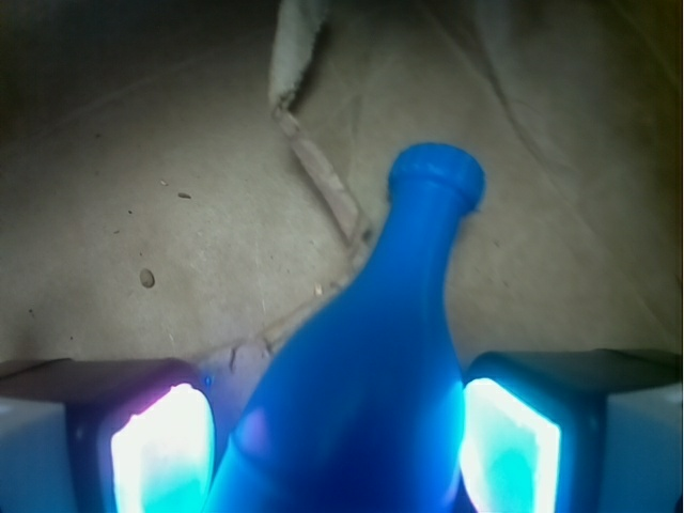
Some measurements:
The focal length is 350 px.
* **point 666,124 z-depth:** 7.1 cm
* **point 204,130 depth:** 7.6 cm
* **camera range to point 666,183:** 7.4 cm
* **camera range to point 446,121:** 7.9 cm
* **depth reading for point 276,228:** 7.4 cm
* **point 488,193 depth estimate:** 8.0 cm
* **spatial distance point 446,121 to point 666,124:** 5.1 cm
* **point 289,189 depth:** 7.6 cm
